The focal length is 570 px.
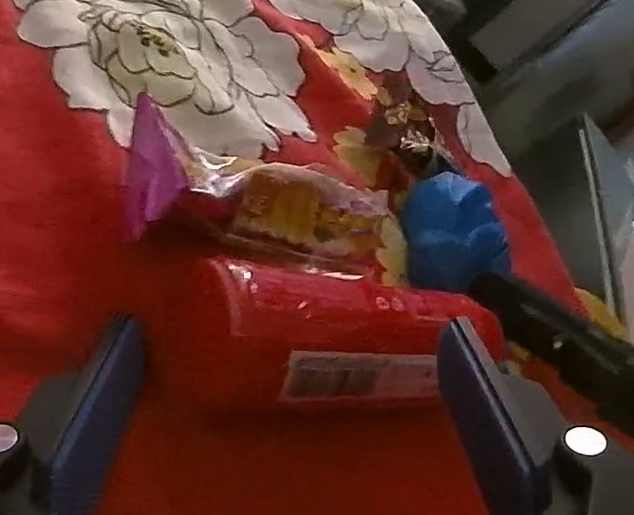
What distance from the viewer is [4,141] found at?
11.5 cm

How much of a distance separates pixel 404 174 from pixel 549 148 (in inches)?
50.19

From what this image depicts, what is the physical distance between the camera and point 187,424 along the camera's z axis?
0.385 ft

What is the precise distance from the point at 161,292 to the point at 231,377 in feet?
0.10

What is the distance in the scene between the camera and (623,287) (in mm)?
839

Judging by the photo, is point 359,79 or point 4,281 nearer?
point 4,281

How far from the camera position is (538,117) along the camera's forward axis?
5.991 feet

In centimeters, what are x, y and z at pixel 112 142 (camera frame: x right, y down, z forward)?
(-5.3, -2.9, 13.7)

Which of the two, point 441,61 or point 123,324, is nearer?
point 123,324

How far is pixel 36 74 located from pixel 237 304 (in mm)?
83

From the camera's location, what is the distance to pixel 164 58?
0.16m

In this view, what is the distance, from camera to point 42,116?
0.13 meters

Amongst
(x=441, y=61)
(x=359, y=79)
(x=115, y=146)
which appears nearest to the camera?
(x=115, y=146)

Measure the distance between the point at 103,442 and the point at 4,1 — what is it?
0.12 m

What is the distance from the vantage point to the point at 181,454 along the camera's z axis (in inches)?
4.46

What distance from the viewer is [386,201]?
8.13 inches

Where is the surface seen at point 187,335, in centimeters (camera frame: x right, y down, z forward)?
(-2.7, 1.6, 11.5)

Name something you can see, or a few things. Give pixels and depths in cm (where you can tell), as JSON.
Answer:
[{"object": "clear snack packet", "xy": [290, 213]}, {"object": "red tube pack", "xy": [336, 337], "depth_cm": 12.2}]
